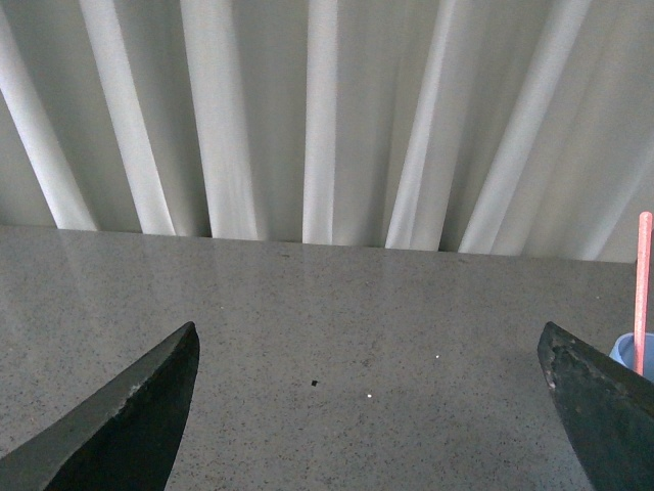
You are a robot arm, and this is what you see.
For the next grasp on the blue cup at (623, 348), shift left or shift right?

Right

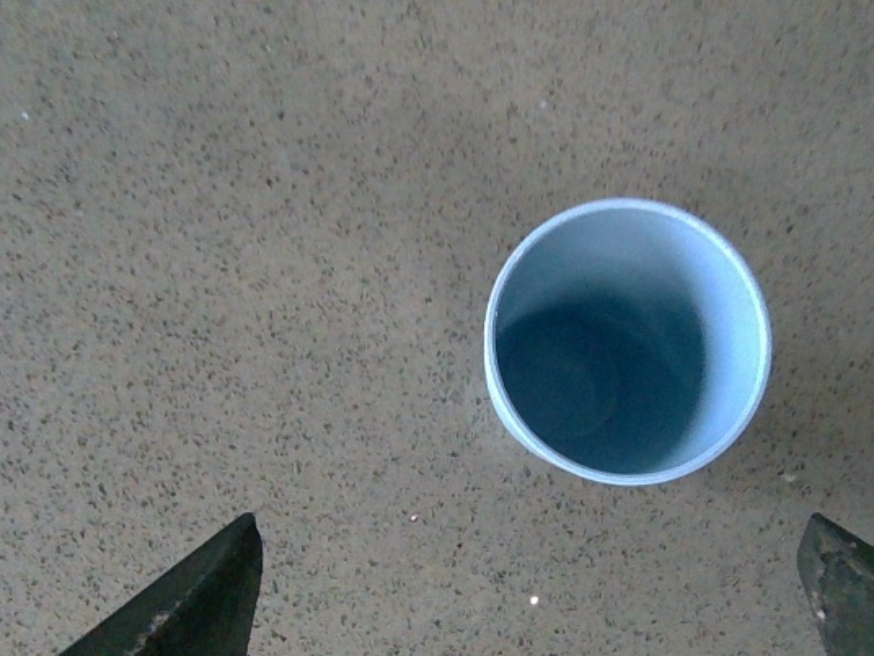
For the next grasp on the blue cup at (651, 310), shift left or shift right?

Right

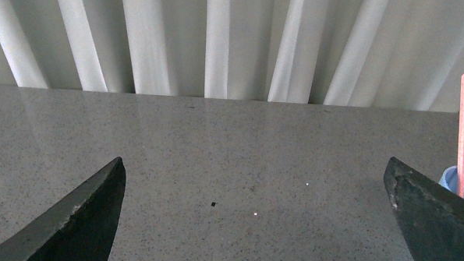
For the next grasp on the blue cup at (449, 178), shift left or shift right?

Right

